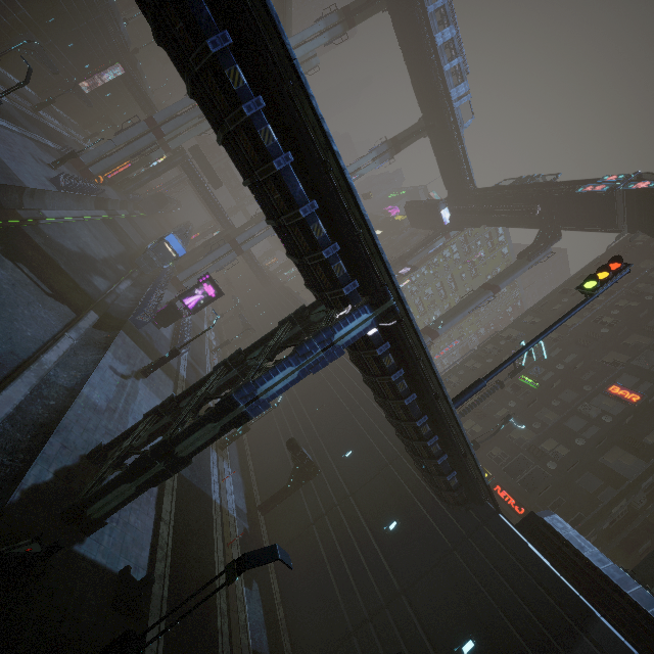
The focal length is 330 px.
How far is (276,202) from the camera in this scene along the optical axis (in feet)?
30.5

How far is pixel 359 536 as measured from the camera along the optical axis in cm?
1828

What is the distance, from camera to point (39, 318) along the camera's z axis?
53.4 ft

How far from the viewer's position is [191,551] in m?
13.8

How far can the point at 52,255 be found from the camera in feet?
70.4

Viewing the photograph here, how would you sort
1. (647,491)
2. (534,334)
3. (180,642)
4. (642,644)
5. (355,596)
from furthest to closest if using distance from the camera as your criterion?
(534,334)
(647,491)
(355,596)
(642,644)
(180,642)

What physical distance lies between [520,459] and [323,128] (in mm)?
29517

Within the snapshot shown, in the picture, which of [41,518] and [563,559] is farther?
[563,559]

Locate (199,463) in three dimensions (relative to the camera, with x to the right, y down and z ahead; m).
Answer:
(-7.47, 8.01, 19.20)

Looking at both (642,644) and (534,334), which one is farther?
(534,334)

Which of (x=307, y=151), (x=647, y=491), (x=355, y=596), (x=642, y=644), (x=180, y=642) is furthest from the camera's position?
(x=647, y=491)

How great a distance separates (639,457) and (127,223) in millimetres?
62180

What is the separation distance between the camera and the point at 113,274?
2945cm

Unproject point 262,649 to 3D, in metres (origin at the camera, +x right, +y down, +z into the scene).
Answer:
(-2.75, 13.67, 13.87)

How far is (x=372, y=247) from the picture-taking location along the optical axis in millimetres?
10047

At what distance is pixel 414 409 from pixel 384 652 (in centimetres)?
1089

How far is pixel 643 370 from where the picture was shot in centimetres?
2775

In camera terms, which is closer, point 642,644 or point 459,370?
point 642,644

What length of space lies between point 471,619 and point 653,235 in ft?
114

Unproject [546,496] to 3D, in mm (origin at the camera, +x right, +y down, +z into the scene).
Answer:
(16967, 13091, 25312)

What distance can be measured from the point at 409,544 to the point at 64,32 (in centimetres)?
5688

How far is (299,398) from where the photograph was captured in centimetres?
3192

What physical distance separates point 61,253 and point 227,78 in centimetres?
2217
